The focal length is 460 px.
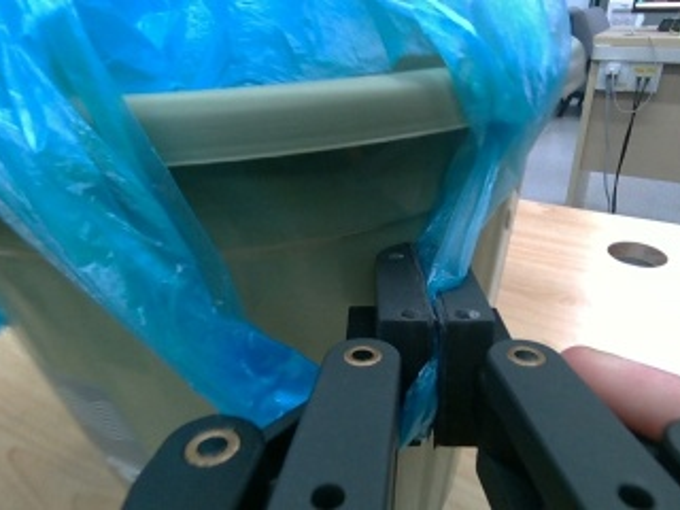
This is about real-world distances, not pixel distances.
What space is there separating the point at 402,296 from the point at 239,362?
0.037 meters

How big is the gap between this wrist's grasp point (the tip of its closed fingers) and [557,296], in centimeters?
29.0

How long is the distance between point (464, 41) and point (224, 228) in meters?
0.057

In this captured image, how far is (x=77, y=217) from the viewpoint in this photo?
0.277ft

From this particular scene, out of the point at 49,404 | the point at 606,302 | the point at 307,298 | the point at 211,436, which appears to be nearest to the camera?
the point at 211,436

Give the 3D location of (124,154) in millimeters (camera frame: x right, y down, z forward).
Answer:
(-37, -17, 82)

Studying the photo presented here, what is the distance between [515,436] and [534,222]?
455 mm

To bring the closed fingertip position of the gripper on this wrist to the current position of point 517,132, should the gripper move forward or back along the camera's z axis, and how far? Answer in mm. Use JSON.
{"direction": "back", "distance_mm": 25}

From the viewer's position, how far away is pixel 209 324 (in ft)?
0.304

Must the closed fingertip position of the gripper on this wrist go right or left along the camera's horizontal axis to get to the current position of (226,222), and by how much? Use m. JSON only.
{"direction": "left", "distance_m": 0.040}

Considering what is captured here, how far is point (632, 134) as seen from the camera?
1.361 metres

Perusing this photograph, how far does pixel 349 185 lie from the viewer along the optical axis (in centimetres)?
9.2

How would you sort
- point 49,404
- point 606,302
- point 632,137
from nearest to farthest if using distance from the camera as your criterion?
point 49,404
point 606,302
point 632,137

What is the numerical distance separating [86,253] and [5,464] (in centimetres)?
25.3

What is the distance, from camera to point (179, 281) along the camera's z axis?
9.0cm

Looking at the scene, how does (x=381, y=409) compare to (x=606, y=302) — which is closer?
(x=381, y=409)

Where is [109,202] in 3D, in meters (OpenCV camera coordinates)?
(-0.040, -0.009, 0.085)

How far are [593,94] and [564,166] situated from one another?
1201 millimetres

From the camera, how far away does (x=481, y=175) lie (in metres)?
0.091

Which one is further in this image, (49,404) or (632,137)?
(632,137)

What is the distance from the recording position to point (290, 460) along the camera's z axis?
0.053m

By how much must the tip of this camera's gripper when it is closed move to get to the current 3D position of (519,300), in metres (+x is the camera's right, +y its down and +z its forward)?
(0.123, 0.028, 0.241)

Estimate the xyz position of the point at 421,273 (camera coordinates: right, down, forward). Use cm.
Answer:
(1.7, 0.4, 9.5)

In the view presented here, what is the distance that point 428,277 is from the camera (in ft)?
0.307

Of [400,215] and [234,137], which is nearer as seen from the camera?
[234,137]

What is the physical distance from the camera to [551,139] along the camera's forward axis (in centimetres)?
295.7
